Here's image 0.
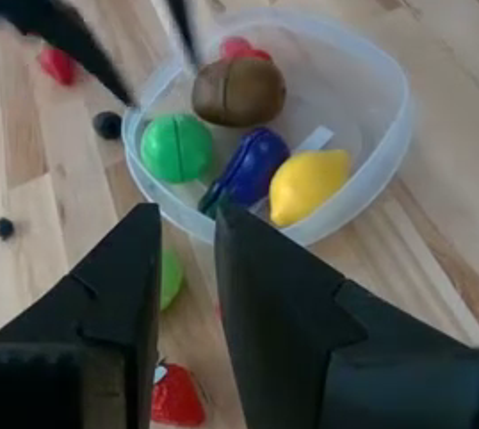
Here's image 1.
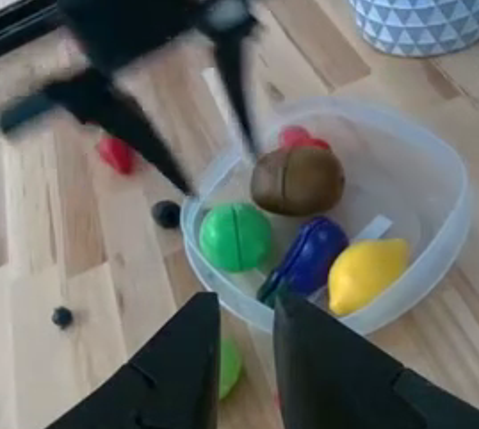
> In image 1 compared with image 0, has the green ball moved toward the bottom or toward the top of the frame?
toward the bottom
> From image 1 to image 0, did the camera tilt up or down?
down
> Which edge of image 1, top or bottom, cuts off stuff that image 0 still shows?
bottom
